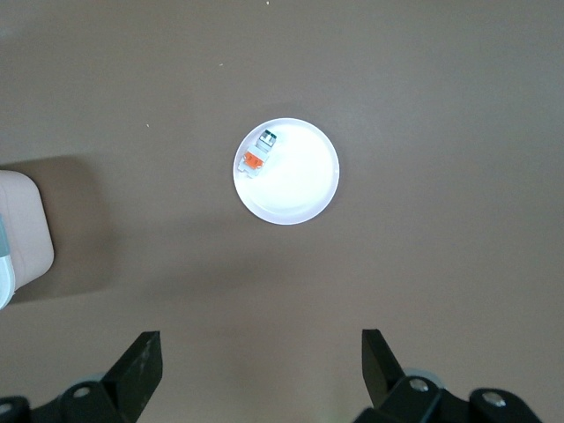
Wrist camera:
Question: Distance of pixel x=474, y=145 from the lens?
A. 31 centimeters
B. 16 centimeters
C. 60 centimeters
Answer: C

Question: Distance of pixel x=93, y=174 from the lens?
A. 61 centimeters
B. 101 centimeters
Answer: A

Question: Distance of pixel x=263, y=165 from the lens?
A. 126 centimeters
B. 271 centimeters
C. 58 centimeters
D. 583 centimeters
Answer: C

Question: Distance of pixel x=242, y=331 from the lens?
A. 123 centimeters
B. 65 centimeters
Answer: B

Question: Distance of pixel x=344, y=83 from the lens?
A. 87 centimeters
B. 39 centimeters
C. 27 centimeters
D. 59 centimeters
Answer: D

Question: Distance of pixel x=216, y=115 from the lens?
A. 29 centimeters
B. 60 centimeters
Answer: B

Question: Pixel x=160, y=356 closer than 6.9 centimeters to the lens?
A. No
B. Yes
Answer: A

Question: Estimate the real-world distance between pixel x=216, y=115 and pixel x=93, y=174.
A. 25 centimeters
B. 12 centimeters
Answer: A

